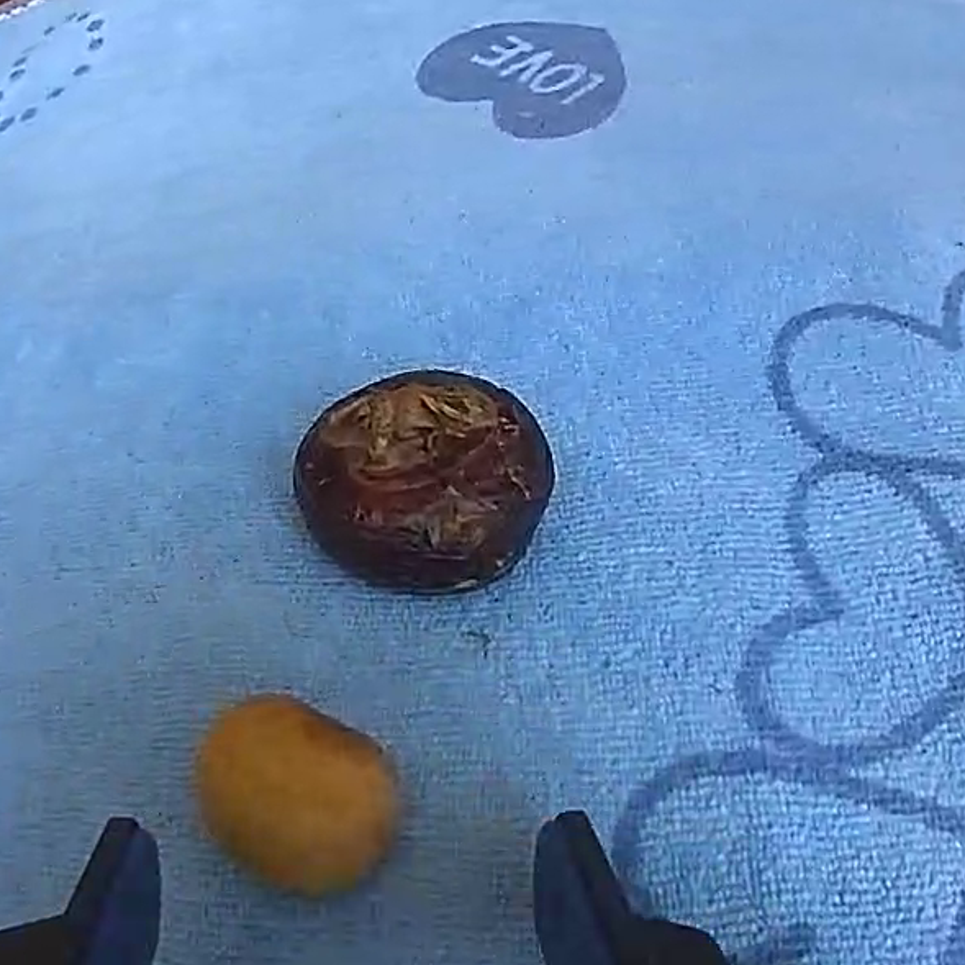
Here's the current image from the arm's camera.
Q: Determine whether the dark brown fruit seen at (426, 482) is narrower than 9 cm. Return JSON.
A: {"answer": true}
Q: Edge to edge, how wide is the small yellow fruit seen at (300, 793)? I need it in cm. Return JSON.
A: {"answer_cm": 2.9}
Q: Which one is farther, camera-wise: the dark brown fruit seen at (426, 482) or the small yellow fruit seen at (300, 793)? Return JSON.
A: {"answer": "dark brown fruit"}
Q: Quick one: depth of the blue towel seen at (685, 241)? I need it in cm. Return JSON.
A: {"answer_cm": 20.0}
